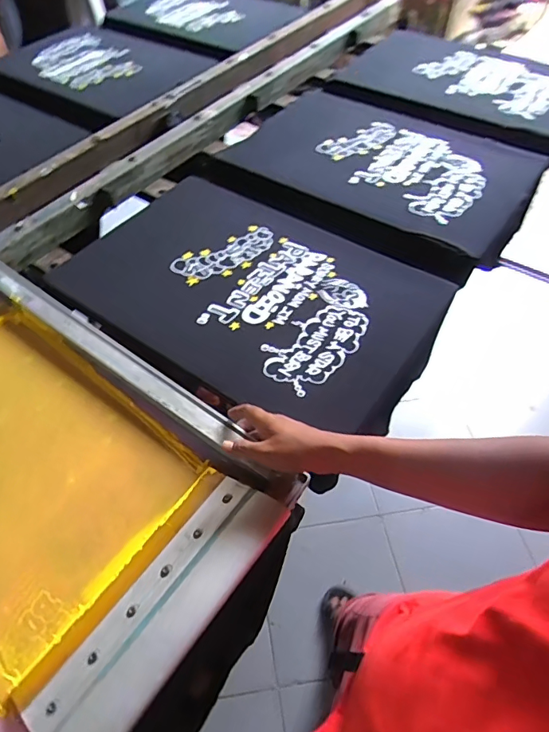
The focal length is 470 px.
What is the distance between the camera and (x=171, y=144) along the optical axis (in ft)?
3.44

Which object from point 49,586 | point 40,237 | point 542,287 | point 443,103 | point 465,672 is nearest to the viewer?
point 465,672

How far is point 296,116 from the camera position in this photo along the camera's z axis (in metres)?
1.15

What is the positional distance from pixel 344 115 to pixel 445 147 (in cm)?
25.2

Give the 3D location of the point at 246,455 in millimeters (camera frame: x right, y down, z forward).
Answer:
(-31, 99, 521)

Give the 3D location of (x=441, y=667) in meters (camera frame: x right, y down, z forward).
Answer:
(0.111, 0.203, 0.319)

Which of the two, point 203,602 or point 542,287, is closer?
point 203,602

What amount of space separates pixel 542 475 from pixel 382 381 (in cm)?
30.9

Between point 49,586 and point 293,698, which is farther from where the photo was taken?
point 293,698

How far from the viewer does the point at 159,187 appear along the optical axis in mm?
1010

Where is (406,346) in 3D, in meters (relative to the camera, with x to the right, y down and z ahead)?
(0.204, -0.029, 0.739)

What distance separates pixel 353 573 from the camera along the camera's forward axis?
4.368 ft

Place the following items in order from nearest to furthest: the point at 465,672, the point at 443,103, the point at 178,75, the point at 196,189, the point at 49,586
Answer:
1. the point at 465,672
2. the point at 49,586
3. the point at 196,189
4. the point at 443,103
5. the point at 178,75

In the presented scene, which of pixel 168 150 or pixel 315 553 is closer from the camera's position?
pixel 168 150

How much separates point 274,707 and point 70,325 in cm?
109.8

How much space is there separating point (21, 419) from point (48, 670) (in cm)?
31.1

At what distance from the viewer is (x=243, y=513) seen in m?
0.52

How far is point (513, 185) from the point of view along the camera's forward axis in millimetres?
986

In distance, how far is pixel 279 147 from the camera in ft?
3.53

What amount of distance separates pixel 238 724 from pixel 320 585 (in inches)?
15.48

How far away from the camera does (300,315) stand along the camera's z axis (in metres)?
0.77

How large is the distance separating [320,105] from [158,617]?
1.13 meters

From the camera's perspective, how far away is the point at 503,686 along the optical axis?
0.27 meters
